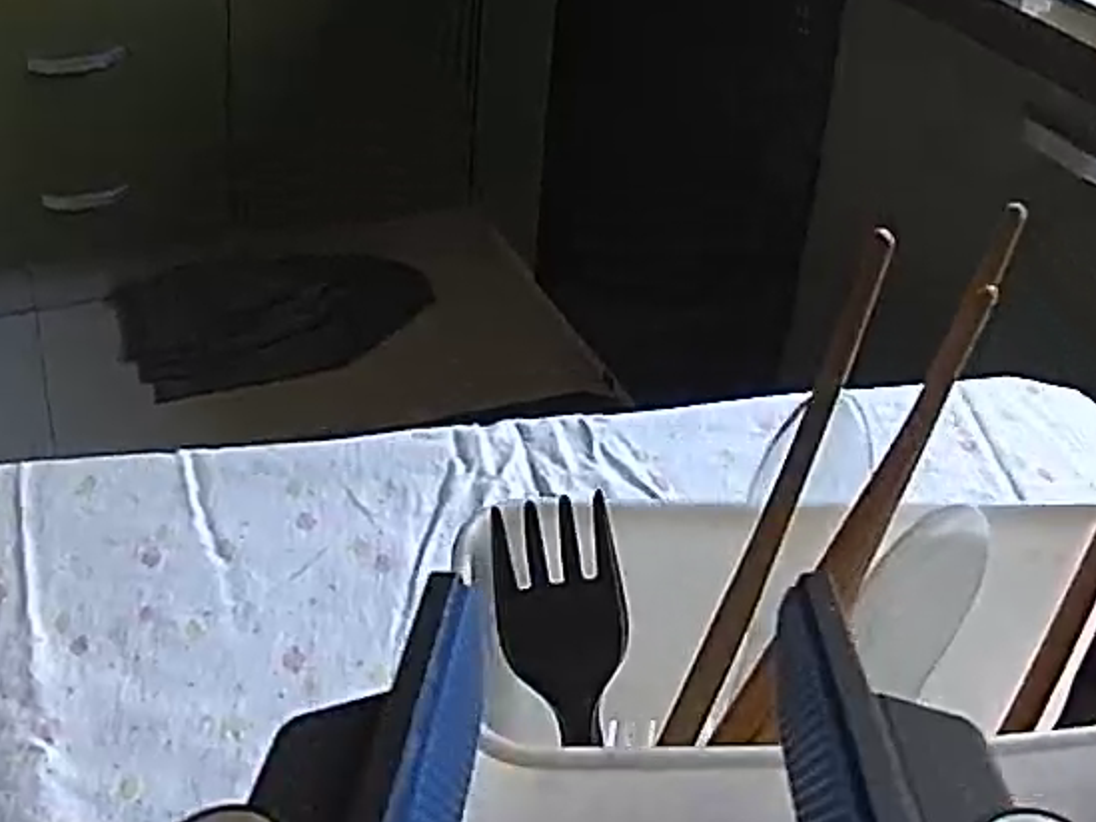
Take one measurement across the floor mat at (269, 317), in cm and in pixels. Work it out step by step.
Real span ~ 49.6 cm
Edges: (121, 342), (432, 290)
Apparent span = sqrt((432 - 121)**2 + (342 - 290)**2) = 315 px
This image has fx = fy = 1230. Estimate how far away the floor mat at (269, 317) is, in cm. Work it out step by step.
Depth = focal length * real span / apparent span = 1230 * 49.6 / 315 = 193.7 cm
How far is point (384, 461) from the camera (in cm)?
48.3
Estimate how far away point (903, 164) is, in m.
1.046
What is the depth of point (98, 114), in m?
1.689
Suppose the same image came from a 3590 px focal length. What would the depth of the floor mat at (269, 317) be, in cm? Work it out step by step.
Depth = focal length * real span / apparent span = 3590 * 49.6 / 315 = 565.3 cm
